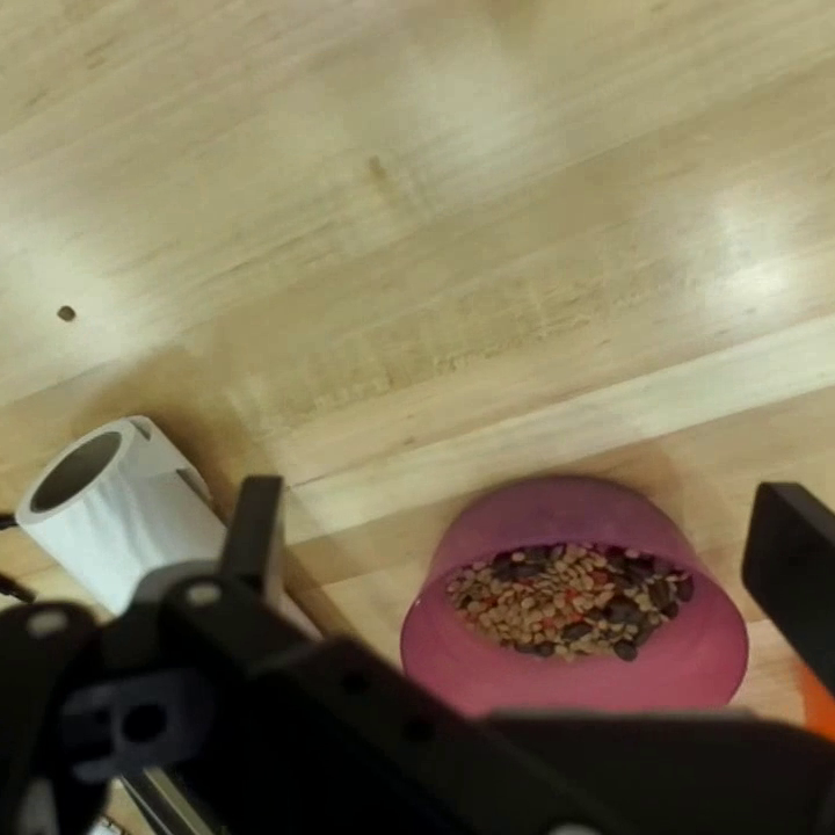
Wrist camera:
If the wrist turned the camera toward the white roll, would it be turning left or right?
Answer:
left
To get the white roll out of the picture by the longest sideways route, do I slide it left or right?
Answer:
right
